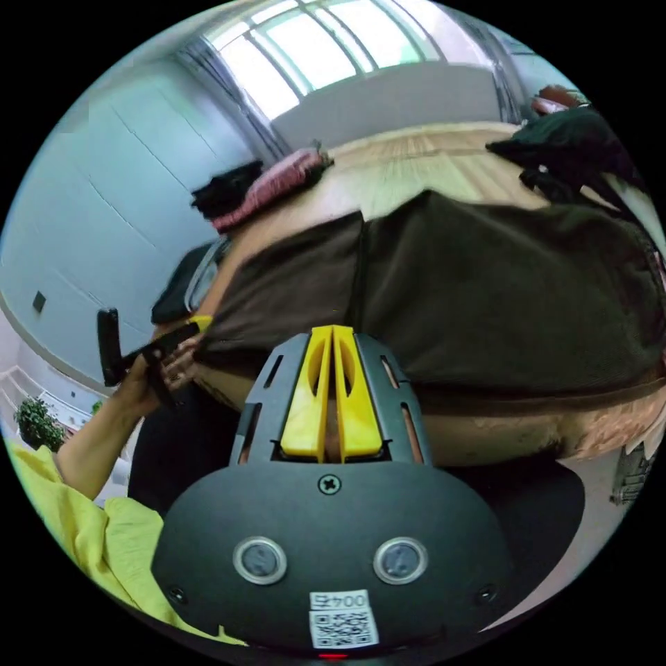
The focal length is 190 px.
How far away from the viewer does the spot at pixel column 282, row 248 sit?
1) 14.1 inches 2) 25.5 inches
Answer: 1
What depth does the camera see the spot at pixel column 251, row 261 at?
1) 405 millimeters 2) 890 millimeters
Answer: 1
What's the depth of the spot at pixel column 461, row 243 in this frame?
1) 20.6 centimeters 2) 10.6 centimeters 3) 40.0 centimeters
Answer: 1
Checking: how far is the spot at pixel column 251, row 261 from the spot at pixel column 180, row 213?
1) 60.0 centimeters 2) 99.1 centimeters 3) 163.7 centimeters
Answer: 3
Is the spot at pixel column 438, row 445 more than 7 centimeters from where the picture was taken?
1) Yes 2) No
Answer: 1
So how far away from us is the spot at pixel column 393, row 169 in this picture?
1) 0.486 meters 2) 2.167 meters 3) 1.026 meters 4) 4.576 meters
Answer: 1
